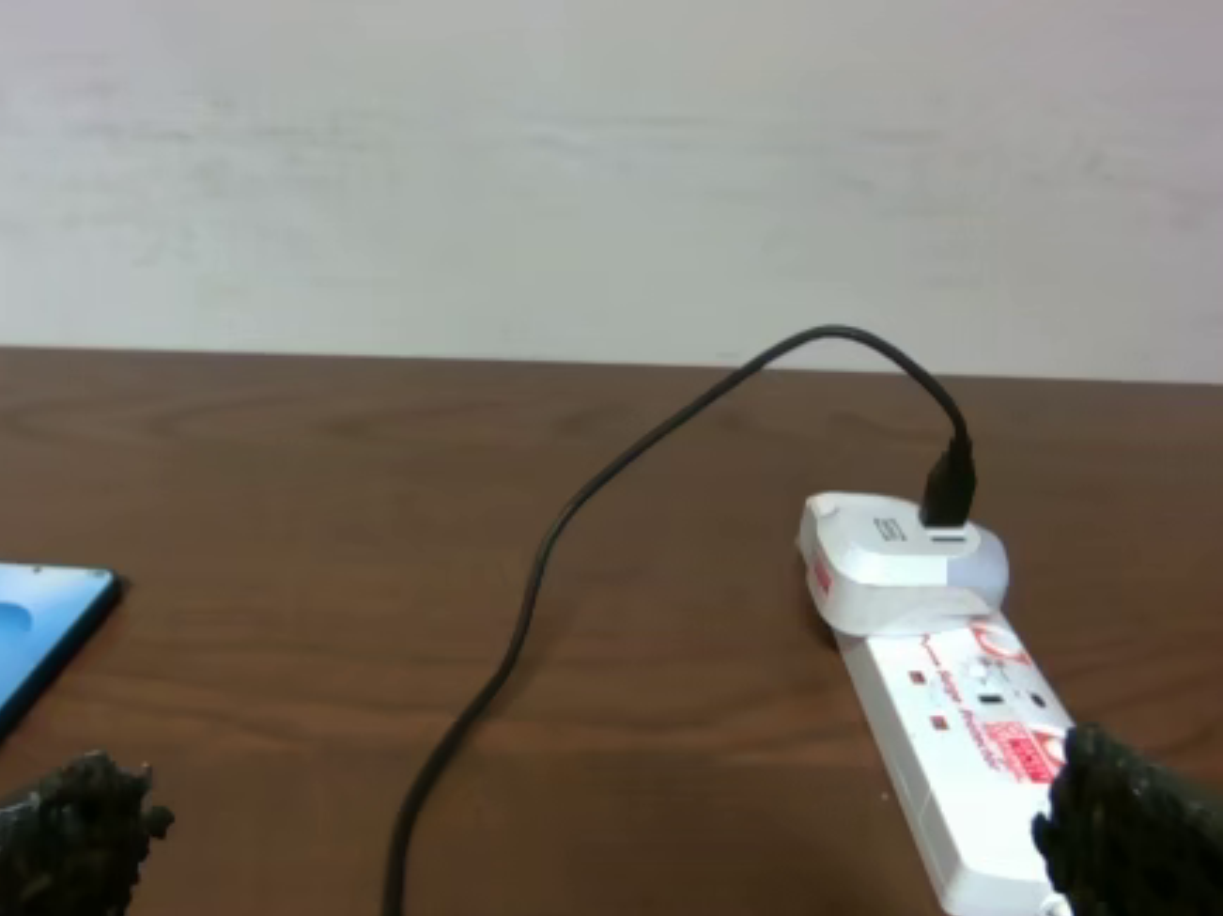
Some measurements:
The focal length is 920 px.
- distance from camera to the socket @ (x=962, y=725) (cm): 30.7
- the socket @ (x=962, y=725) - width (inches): 2.5
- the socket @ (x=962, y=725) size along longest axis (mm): 104
